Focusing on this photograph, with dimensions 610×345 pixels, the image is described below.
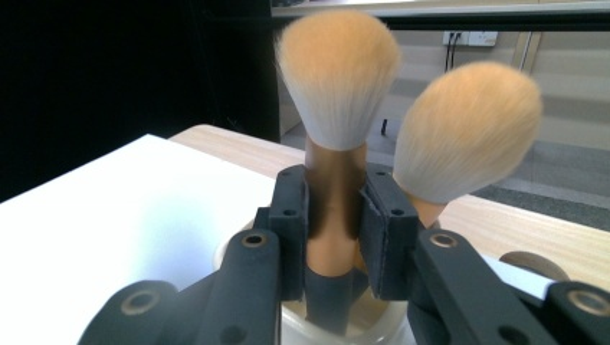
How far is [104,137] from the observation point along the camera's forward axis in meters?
1.237

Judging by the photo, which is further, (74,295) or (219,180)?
(219,180)

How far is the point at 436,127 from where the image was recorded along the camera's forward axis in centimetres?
10.2

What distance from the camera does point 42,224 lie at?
346mm

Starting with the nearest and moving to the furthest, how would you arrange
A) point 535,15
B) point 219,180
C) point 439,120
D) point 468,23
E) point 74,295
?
1. point 439,120
2. point 74,295
3. point 219,180
4. point 535,15
5. point 468,23

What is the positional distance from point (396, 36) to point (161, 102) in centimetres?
104.0

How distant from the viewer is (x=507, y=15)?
72.9 cm

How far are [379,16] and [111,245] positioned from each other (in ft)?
2.945

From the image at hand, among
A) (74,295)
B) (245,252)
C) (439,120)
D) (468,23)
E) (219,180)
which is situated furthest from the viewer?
(468,23)

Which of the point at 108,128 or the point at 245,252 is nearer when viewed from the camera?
the point at 245,252

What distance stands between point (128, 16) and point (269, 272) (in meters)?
1.453

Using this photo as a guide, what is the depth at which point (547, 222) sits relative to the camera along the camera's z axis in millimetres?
298

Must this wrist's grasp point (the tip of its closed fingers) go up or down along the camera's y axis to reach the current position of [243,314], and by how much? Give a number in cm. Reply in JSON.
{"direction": "down", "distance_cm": 1.6}

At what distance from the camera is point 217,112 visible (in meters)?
1.498

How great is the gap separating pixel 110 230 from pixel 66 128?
105.4cm

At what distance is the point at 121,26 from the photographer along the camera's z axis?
3.875 ft

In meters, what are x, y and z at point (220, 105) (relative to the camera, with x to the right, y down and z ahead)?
(-0.396, -0.314, 1.482)

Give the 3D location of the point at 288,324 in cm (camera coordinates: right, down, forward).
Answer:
(-0.4, 4.2, 8.6)

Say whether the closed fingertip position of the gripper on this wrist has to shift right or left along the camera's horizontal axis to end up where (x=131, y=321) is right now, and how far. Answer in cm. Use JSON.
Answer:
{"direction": "left", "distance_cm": 3.8}

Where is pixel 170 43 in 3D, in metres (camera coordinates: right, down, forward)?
(-0.581, -0.556, 1.350)

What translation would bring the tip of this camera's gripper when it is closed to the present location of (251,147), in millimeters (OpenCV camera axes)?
(-93, -45, 382)

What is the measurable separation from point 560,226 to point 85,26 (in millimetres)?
1405

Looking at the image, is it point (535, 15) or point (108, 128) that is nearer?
point (535, 15)

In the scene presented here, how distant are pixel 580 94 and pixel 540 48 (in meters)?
0.206

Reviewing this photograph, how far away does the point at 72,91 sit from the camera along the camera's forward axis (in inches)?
43.44

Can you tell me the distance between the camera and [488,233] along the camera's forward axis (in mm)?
294

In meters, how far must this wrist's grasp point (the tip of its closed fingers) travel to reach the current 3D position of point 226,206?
0.246
